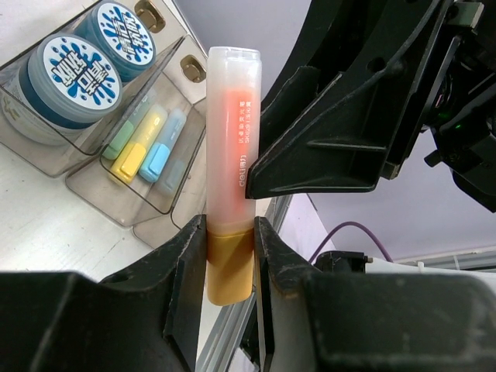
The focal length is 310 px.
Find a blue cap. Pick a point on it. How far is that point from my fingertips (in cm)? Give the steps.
Where the fingertips would meet: pixel (231, 223), depth ≈ 14.9 cm
Blue cap: pixel (152, 167), depth ≈ 32.6 cm
Ahead = object depth - fingertip depth = 32.6 - 14.9 = 17.7 cm
Right of the fingertips ≈ -9.1 cm
Down from the fingertips ≈ -4.0 cm
Total distance = √(ahead² + right² + down²) = √(17.7² + (-9.1)² + (-4.0)²) = 20.3 cm
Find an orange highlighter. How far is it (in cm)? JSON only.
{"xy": [233, 67], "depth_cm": 11.7}
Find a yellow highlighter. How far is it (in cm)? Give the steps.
Pixel: (126, 166)
Opposite edges: (131, 137), (149, 148)
Apparent size = √((149 - 131)² + (148 - 137)²) = 21 px
Real size ≈ 2.2 cm
Depth = focal length × real size / apparent size = 310 × 2.2 / 21 = 32.5 cm
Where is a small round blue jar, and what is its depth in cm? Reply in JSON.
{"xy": [111, 26], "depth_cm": 26.3}
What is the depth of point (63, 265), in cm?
24.6
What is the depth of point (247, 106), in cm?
12.3
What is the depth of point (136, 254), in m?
0.304
